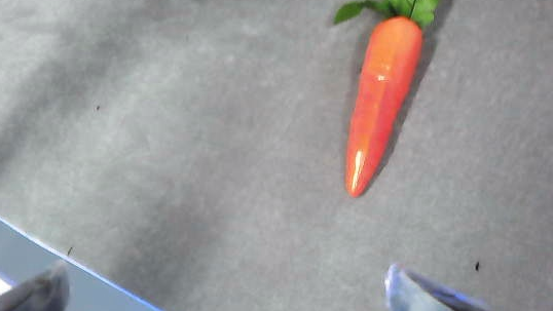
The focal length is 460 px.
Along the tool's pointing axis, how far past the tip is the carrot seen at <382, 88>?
0.237 m
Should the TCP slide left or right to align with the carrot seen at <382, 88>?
right
